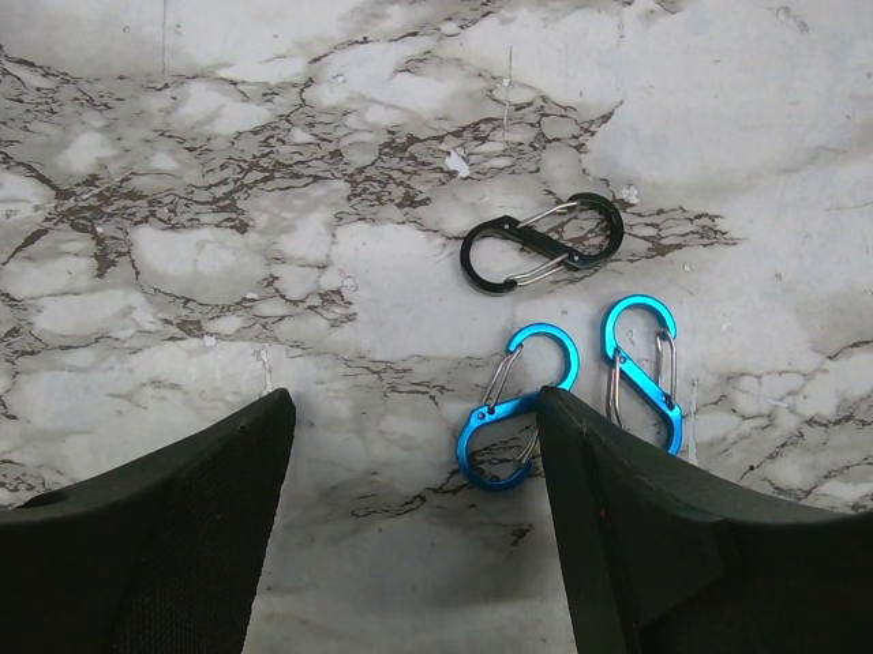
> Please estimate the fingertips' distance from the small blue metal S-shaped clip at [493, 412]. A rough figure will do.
Distance from the claw tips to the small blue metal S-shaped clip at [493, 412] is estimated at 2 centimetres.
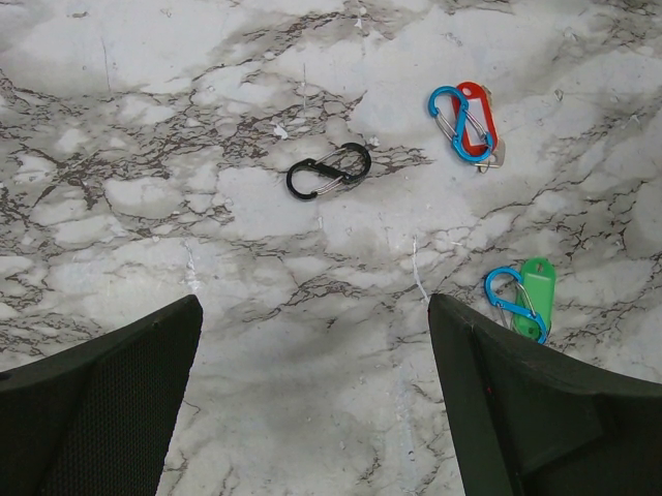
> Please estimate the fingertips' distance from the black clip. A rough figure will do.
Distance from the claw tips to the black clip is estimated at 10 centimetres.
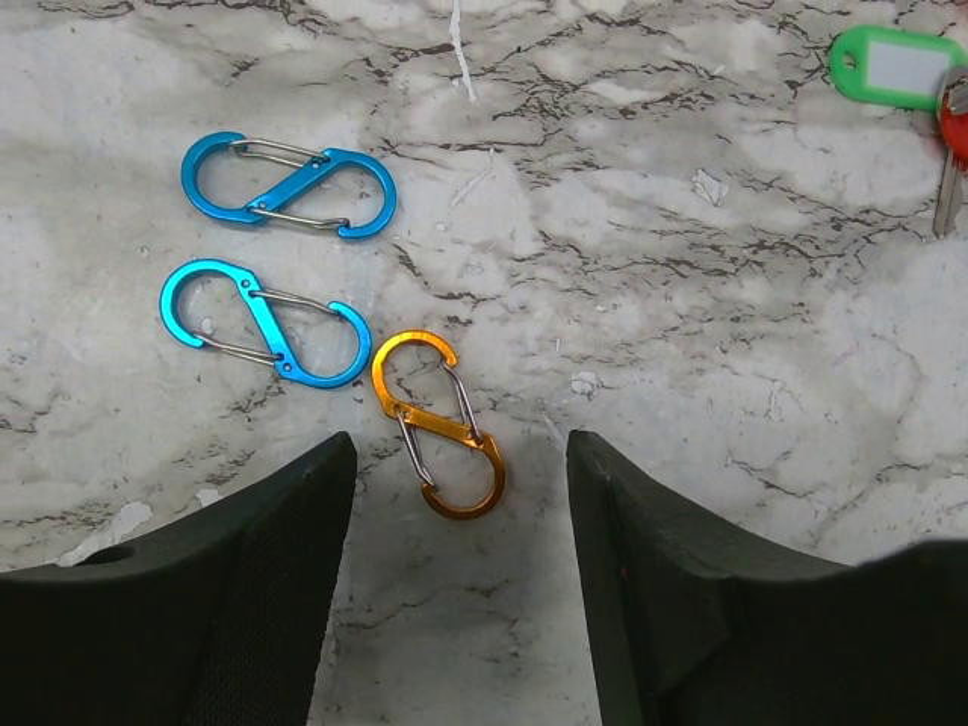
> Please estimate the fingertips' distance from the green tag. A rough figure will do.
Distance from the claw tips to the green tag is estimated at 17 centimetres.
